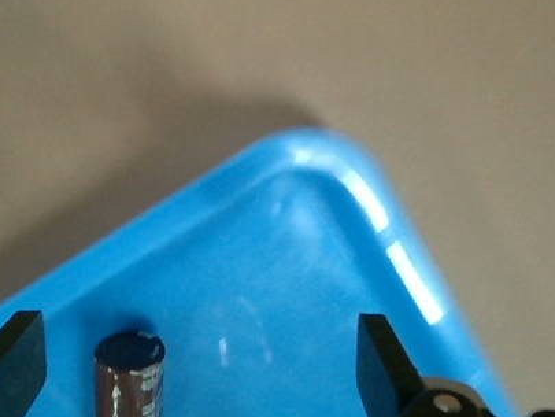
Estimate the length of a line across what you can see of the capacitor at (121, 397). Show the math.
Physical size ≈ 2.6 cm
Opposite edges: (96, 397), (162, 397)
Size in the image = 162 - 96 = 66 px
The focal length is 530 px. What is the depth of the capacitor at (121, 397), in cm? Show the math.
Distance from the camera = focal length * physical size / size in the image = 530 * 2.6 / 66 = 20.9 cm
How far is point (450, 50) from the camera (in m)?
0.228
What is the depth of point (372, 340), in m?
0.134
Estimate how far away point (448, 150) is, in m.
0.237
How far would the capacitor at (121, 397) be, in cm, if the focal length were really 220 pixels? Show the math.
Distance from the camera = focal length * physical size / size in the image = 220 * 2.6 / 66 = 8.7 cm
